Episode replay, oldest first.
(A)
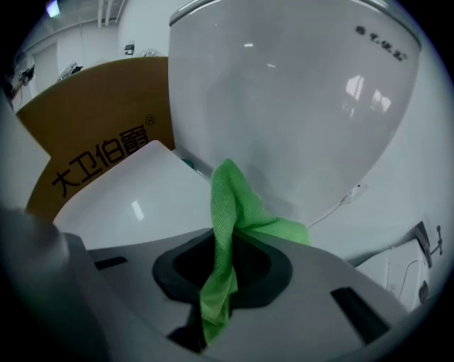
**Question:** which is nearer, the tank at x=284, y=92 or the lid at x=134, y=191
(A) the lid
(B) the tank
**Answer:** B

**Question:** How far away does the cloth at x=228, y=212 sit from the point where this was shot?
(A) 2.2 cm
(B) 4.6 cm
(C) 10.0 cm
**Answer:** C

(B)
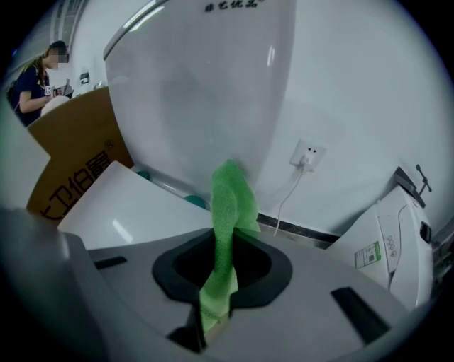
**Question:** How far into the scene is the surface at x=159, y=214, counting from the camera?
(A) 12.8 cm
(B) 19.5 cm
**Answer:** A

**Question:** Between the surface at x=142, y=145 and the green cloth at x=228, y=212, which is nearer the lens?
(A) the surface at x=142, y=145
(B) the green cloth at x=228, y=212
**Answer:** B

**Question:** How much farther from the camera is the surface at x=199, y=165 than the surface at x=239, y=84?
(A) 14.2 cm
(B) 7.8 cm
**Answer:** B

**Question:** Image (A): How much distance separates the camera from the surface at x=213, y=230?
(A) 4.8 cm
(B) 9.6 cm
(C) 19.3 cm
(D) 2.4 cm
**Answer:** B

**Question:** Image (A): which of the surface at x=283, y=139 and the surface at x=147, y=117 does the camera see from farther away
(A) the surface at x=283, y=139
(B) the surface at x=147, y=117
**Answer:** B

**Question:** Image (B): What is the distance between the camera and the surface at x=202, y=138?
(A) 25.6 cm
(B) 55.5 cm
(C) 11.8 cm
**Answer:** C

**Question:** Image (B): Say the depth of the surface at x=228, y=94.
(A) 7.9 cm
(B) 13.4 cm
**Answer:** A

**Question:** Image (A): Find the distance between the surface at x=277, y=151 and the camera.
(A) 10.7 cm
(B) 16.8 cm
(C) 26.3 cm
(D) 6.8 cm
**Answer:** A

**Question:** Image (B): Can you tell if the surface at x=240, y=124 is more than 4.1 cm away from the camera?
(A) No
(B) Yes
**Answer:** B

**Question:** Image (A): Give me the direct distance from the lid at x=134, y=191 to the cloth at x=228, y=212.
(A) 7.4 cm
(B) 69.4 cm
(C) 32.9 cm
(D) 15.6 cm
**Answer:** D

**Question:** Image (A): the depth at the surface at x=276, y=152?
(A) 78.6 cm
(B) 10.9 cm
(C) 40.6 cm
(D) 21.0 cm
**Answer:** B

